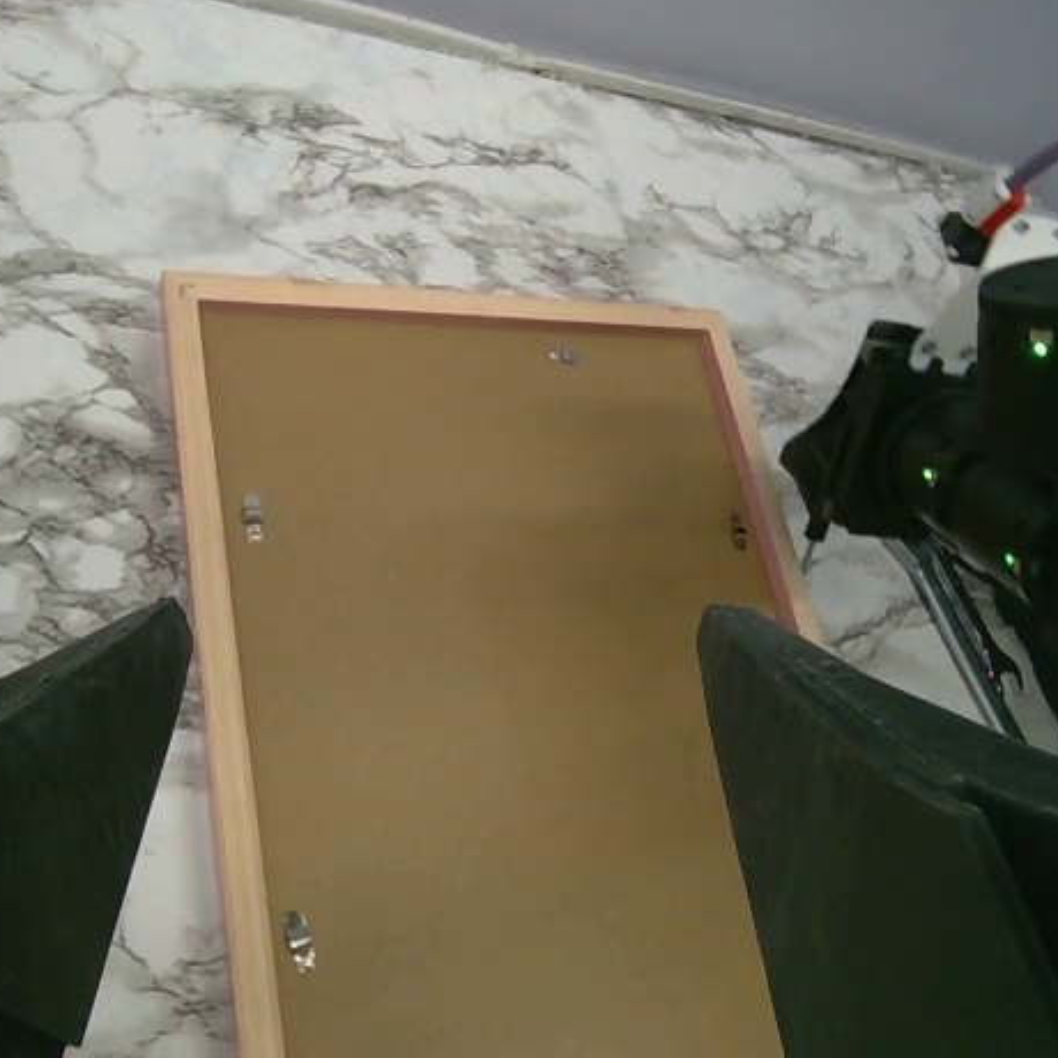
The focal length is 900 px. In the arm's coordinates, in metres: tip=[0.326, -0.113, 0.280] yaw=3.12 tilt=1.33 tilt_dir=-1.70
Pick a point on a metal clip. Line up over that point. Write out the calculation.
Metal clip: pixel (293, 925)
Going straight down, the gripper lands at: (222, 806)
Gap right in the image ≈ 0.033 m
Gap up in the image ≈ -0.042 m
Image right, in the arm's axes = (cos(yaw), sin(yaw)) = (cos(3.12), sin(3.12)) = (-1.000, 0.022)
Image up, in the arm's axes = (-sin(yaw), cos(yaw)) = (-0.022, -1.000)
Move = gap right × image right + gap up × image up = 0.033 × (-1.000, 0.022) + (-0.042) × (-0.022, -1.000) = (-0.032, 0.043) m
Target = tip + move = (0.326, -0.113) + (-0.032, 0.043) = (0.294, -0.070) m
Distance to move = √((-0.032)² + 0.043²) = 0.054 m
Lined up already (within 0.02 m)? 0.054 ≥ 0.02, so no
